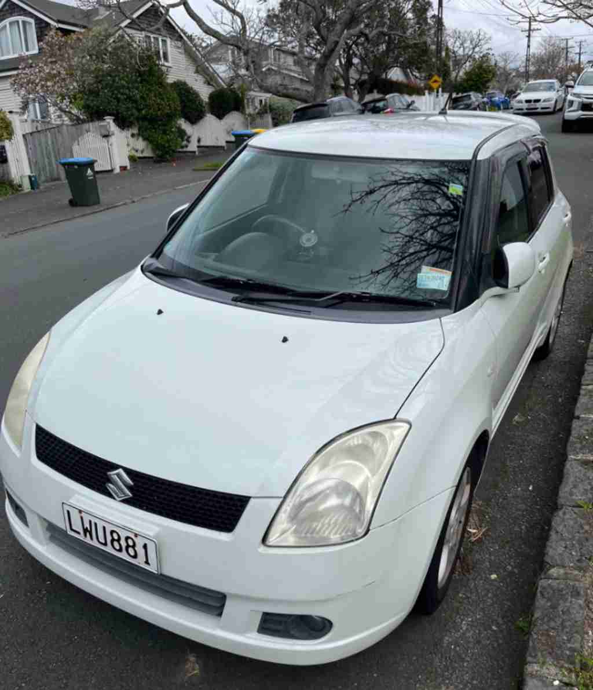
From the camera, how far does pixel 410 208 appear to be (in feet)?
9.87

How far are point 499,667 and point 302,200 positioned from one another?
2.27 metres

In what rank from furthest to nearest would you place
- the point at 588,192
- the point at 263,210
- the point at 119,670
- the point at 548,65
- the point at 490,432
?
the point at 548,65, the point at 588,192, the point at 263,210, the point at 490,432, the point at 119,670

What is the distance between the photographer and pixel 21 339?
18.5 feet

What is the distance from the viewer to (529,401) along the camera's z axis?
14.5 ft

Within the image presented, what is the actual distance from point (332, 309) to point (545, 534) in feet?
5.07

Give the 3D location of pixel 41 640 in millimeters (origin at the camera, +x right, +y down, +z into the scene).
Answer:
(-977, 1134, 2484)

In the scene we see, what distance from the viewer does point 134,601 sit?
2.14 metres

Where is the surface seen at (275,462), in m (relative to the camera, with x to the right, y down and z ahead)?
(-0.06, 0.37, 2.02)

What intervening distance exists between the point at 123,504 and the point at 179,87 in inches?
1052

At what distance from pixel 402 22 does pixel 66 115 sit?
2360cm

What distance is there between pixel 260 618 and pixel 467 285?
1.59 meters

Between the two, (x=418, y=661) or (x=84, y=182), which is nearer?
(x=418, y=661)

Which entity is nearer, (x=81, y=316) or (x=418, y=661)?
(x=418, y=661)

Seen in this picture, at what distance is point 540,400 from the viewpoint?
14.5 feet

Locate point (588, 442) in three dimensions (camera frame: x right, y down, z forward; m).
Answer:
(1.61, 0.54, 3.57)

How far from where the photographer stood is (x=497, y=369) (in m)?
2.94

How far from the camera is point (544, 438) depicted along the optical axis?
3.97 m

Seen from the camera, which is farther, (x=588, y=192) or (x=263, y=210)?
(x=588, y=192)

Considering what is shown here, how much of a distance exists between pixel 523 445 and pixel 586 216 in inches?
290

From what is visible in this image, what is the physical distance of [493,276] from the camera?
2967 mm

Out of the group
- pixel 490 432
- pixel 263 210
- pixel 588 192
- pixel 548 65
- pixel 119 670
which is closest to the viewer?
pixel 119 670

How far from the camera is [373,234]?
9.82ft
